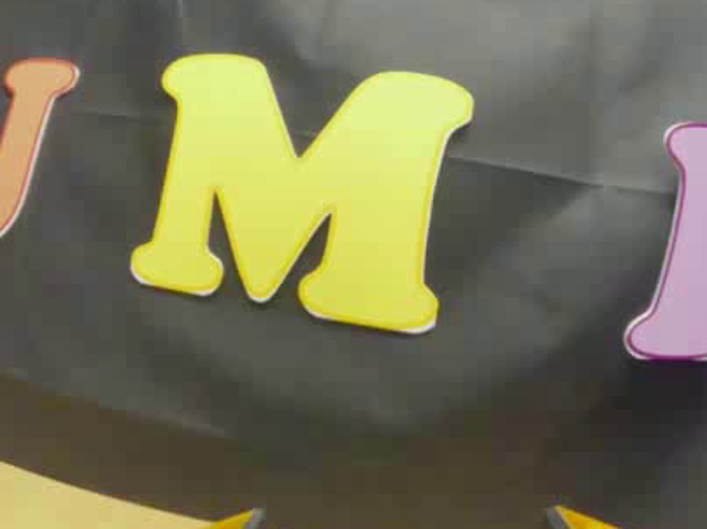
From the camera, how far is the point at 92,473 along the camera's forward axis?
652mm

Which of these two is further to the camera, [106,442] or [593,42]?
[106,442]

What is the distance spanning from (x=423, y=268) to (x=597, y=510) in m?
0.437

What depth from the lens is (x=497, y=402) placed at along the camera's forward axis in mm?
592

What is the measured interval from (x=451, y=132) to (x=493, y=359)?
0.927 ft

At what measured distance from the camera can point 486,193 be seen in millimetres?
575

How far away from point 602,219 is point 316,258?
0.312 metres

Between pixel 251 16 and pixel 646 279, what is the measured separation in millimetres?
564

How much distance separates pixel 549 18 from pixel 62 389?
2.553ft

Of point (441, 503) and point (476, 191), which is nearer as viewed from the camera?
point (476, 191)

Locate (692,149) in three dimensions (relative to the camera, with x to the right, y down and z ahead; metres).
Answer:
(0.372, -0.148, 0.528)

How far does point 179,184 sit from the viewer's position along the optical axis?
23.82 inches

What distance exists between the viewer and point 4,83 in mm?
609

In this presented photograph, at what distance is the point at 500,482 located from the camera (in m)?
0.622

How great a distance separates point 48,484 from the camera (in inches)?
25.57

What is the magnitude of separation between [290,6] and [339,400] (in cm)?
51.4

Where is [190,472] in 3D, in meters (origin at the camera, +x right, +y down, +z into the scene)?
(-0.210, 0.293, 0.640)

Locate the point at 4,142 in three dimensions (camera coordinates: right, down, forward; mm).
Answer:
(-459, -178, 612)

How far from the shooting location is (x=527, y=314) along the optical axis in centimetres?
57.6

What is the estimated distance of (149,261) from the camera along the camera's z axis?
0.613m
